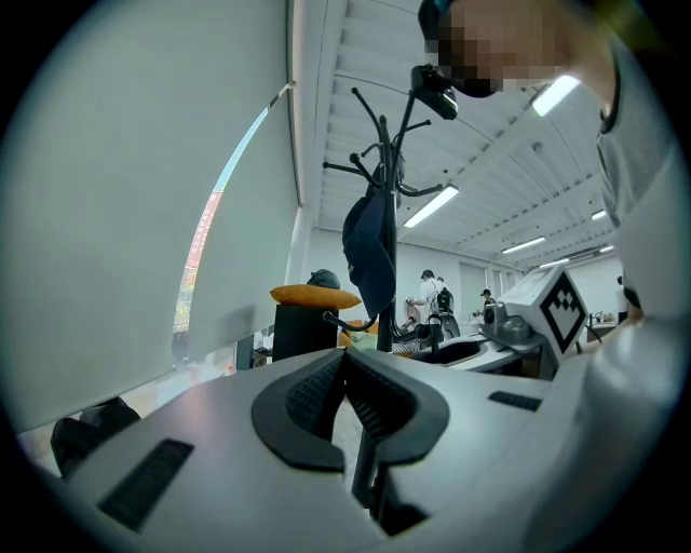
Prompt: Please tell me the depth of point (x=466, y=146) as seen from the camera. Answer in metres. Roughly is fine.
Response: Approx. 1.35 metres

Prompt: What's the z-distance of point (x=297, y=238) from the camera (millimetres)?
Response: Approx. 2360 millimetres

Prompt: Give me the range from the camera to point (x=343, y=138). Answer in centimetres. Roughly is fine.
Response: Approx. 161 centimetres

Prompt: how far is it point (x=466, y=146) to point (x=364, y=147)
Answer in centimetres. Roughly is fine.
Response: Approx. 126 centimetres

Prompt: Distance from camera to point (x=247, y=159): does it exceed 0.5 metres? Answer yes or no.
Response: Yes

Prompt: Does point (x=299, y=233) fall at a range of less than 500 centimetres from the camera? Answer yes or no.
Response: Yes

